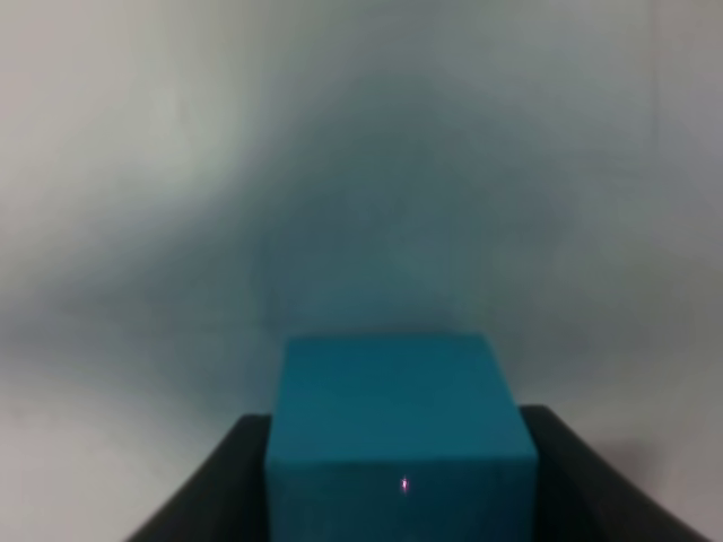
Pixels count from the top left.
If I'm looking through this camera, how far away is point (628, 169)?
126 millimeters.

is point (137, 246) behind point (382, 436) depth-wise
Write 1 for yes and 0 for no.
1

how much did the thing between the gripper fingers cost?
can't tell its price from a photo.

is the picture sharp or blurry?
it's pretty blurry, especially the background surface.

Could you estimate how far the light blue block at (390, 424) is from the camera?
109 millimeters.

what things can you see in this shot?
a teal block, dark gripper fingers, a pale surface

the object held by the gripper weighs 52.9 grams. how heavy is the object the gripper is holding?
it weighs 52.9 grams.

